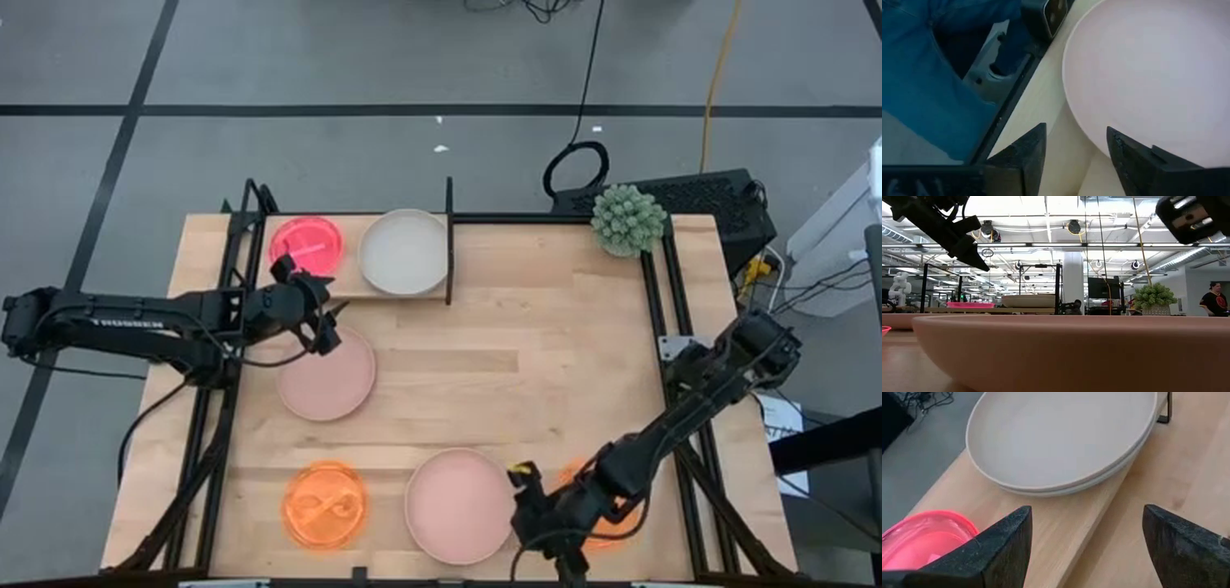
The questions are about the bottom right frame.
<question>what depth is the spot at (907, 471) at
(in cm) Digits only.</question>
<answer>183.2</answer>
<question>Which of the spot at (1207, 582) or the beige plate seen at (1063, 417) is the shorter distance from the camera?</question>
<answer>spot at (1207, 582)</answer>
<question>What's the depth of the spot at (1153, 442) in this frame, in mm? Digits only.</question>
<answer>289</answer>
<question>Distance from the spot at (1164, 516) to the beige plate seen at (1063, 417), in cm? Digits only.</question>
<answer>19.8</answer>
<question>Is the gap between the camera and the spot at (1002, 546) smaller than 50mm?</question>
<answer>No.</answer>
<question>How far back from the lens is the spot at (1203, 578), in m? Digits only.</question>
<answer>0.067</answer>
